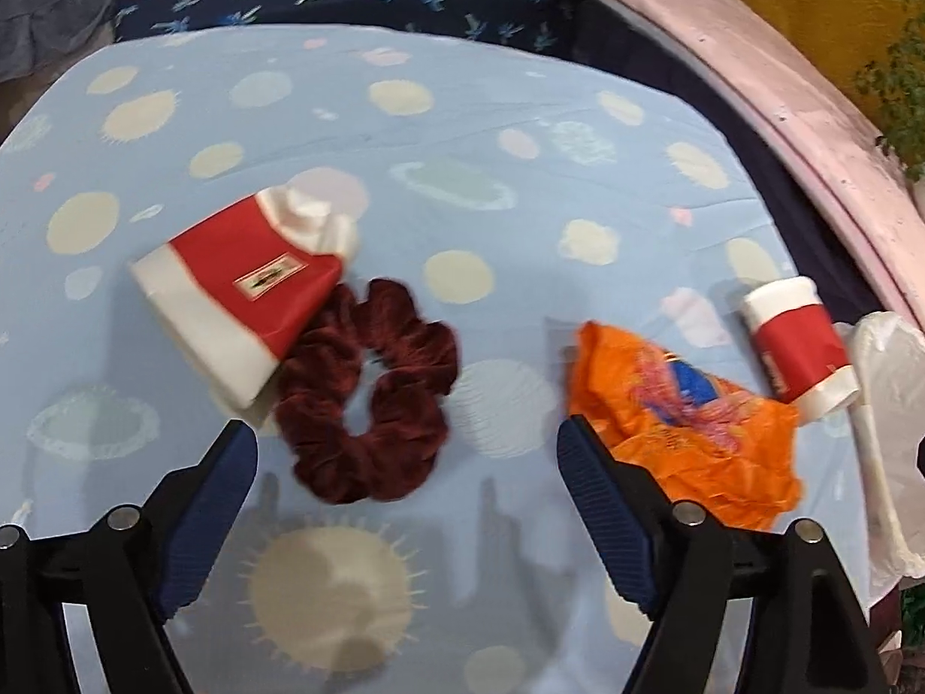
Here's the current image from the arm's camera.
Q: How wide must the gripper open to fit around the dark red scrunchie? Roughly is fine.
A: 0.06 metres
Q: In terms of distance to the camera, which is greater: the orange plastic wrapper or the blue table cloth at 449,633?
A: the orange plastic wrapper
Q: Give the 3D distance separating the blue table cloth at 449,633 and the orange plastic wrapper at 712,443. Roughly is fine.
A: 0.15 metres
